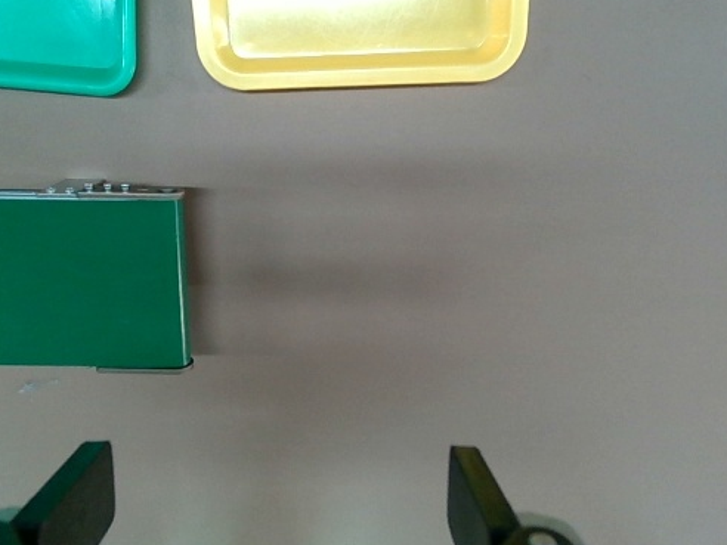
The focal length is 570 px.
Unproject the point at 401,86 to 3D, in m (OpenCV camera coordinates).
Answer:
(0.032, -0.161, 0.490)

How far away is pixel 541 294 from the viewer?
56.9 cm

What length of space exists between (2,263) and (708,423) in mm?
707

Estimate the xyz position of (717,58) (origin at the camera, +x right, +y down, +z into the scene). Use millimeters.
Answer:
(304, -185, 504)

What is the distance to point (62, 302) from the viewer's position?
461 mm

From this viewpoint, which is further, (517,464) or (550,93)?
(517,464)

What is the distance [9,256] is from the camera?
0.444 metres

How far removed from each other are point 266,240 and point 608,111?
0.326 m

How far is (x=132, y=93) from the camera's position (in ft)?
1.559

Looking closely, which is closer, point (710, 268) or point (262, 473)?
point (710, 268)

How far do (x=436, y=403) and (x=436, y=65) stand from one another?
1.099 feet

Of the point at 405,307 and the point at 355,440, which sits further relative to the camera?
the point at 355,440

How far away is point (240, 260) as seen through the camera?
0.534m

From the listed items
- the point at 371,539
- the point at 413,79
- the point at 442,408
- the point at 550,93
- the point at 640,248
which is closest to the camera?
the point at 413,79

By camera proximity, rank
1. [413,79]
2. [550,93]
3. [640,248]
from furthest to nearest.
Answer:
[640,248] → [550,93] → [413,79]

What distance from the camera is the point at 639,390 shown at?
61.5 centimetres

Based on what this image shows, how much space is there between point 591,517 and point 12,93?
28.95 inches

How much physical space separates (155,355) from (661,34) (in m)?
0.513

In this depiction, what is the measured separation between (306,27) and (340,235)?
7.26 inches

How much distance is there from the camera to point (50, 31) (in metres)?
0.451

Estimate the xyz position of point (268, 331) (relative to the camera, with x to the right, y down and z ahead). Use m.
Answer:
(-0.095, 0.058, 0.562)

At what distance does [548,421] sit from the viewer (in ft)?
2.037

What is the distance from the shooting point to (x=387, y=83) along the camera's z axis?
1.532 feet
